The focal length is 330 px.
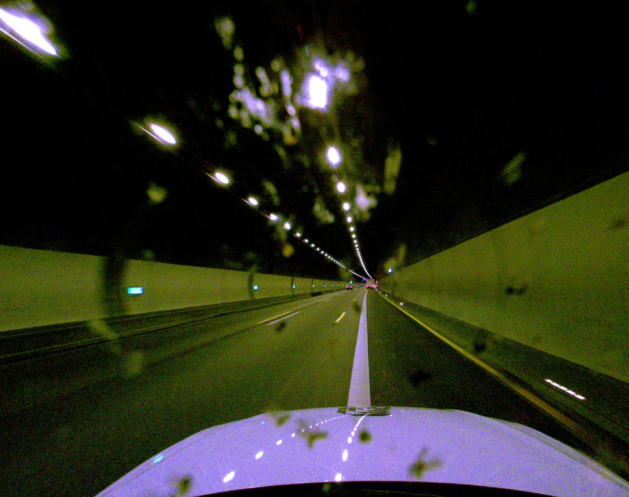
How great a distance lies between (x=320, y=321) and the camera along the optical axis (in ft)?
43.9

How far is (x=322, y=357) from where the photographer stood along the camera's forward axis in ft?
22.1

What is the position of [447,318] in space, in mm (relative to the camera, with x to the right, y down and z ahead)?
(5501, 2810, 12650)

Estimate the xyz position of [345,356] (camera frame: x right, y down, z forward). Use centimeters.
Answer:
(68, 227, 674)

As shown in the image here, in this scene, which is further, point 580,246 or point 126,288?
point 126,288

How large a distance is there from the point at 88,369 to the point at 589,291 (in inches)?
357

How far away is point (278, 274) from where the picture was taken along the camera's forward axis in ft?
157

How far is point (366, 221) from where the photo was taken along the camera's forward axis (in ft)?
92.2

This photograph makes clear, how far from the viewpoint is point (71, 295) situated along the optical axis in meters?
15.8

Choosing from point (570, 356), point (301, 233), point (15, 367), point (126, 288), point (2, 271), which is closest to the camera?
point (570, 356)

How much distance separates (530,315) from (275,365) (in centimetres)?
575

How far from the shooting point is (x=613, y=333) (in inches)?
169

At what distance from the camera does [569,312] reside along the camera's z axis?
5468mm

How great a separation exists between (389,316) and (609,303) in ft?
35.5

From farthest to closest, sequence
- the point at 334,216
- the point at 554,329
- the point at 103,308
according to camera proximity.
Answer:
the point at 334,216 > the point at 103,308 > the point at 554,329

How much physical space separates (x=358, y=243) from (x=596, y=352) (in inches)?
1611

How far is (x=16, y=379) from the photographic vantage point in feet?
19.4

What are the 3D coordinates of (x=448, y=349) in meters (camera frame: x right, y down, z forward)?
(3.13, 2.31, 7.05)

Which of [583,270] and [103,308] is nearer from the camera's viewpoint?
[583,270]

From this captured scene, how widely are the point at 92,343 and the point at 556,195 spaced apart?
1171 centimetres

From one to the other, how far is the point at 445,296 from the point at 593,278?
33.0ft

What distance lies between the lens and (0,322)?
12804 millimetres

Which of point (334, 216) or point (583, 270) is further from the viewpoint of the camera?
point (334, 216)
